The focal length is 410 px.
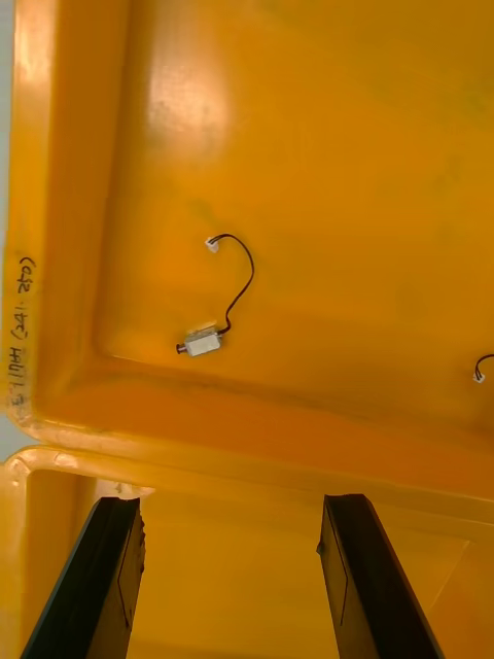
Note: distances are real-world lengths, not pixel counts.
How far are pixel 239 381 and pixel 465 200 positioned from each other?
166 millimetres

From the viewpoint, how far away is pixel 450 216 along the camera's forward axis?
22.3 centimetres

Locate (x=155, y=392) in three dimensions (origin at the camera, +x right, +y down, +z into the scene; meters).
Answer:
(-0.046, 0.042, 0.231)

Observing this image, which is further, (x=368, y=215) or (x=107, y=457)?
(x=368, y=215)

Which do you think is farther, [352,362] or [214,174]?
[352,362]

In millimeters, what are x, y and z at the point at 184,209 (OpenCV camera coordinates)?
(-29, -60, 221)

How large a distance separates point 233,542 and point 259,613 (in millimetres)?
84

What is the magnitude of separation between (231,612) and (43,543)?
0.18 m

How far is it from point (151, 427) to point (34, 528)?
9.6cm

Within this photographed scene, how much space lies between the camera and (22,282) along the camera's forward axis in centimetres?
16.8

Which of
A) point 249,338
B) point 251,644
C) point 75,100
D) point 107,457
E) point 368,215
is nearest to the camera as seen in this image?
point 75,100

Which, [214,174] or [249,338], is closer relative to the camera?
[214,174]

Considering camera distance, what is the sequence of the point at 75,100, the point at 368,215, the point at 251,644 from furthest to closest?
the point at 251,644 → the point at 368,215 → the point at 75,100

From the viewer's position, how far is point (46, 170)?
0.16m

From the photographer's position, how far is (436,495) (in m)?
0.21

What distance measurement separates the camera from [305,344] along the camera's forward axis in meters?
0.25

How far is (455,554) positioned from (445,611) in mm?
52

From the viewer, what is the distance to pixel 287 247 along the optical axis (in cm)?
22.8

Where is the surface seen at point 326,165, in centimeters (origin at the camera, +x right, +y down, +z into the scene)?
(4.7, -8.2, 21.4)

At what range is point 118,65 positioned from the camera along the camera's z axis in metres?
0.19

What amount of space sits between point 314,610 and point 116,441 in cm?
25.8

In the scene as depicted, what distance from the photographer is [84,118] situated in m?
0.17

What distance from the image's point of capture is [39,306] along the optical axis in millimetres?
175
